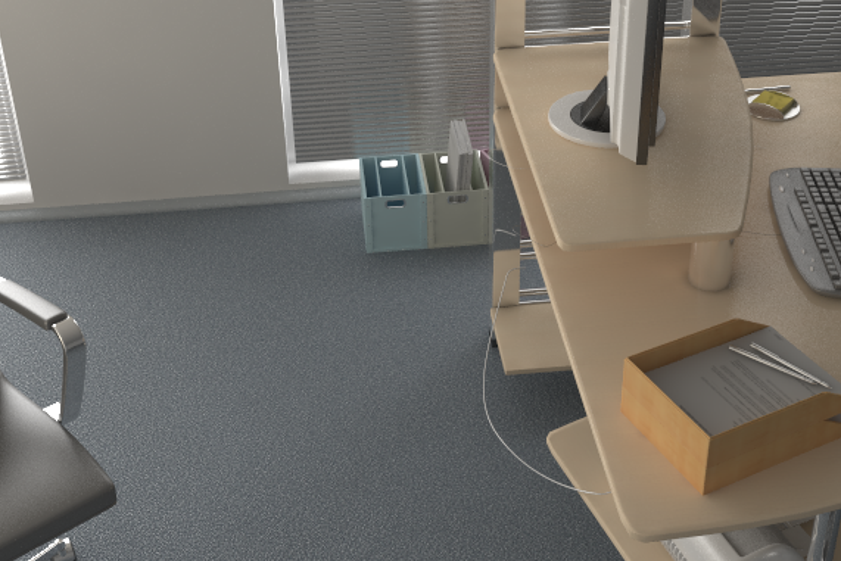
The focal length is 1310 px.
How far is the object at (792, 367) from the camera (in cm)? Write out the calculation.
Edge pixels: (750, 344), (828, 388)
Real size ≈ 14.9 cm
Size in the image = √((828 - 750)² + (388 - 344)²) = 90 px
Distance = focal length · real size / size in the image = 1310 · 14.9 / 90 = 216.9 cm
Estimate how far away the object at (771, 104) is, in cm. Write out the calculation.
Edge pixels: (748, 103), (800, 109)
Real size ≈ 12.3 cm
Size in the image = √((800 - 748)² + (109 - 103)²) = 52 px
Distance = focal length · real size / size in the image = 1310 · 12.3 / 52 = 309.9 cm
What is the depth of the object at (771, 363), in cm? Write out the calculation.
Edge pixels: (730, 346), (824, 384)
Real size ≈ 16.9 cm
Size in the image = √((824 - 730)² + (384 - 346)²) = 101 px
Distance = focal length · real size / size in the image = 1310 · 16.9 / 101 = 219.2 cm
